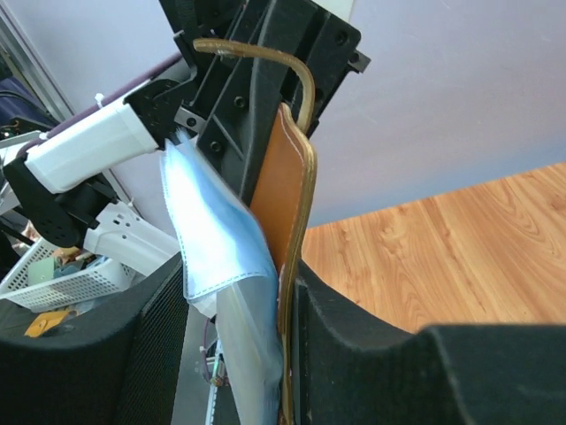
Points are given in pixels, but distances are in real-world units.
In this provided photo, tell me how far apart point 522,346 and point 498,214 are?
712 mm

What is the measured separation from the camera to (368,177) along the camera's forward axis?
0.768 metres

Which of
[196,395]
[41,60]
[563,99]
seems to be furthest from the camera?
[563,99]

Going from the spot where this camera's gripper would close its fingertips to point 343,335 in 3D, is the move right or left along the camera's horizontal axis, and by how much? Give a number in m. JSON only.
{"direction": "right", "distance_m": 0.029}

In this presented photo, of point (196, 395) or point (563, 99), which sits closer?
point (196, 395)

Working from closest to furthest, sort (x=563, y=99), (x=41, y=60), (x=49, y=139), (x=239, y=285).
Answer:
(x=239, y=285), (x=49, y=139), (x=41, y=60), (x=563, y=99)

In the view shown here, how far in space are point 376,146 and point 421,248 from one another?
20.6 cm

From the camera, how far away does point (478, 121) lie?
2.321 feet

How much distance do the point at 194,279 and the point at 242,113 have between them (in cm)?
11.9

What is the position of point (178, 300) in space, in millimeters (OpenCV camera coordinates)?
(-32, 27, 114)

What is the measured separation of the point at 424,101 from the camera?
68.5cm

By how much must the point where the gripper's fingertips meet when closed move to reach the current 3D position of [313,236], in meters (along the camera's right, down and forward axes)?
(0.077, 0.030, 0.625)

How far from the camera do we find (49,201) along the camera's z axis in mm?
413

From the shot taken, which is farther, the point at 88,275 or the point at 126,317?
the point at 88,275

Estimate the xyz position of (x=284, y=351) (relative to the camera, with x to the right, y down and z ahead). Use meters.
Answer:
(0.000, 0.043, 0.118)

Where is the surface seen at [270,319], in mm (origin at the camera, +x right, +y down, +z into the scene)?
(-4, 33, 118)

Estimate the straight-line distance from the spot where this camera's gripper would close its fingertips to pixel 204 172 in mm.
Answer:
40

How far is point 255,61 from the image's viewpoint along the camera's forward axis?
0.187m

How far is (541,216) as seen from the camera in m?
0.631

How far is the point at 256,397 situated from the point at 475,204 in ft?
2.220

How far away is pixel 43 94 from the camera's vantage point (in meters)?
0.637

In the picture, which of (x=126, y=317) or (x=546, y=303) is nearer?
(x=126, y=317)

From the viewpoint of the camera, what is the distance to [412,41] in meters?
0.629

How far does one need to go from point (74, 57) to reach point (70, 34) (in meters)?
0.035

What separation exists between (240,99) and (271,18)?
4.3 centimetres

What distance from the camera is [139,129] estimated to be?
341mm

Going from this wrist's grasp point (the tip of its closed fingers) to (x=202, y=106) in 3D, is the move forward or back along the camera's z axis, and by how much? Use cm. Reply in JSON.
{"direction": "forward", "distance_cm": 7.9}
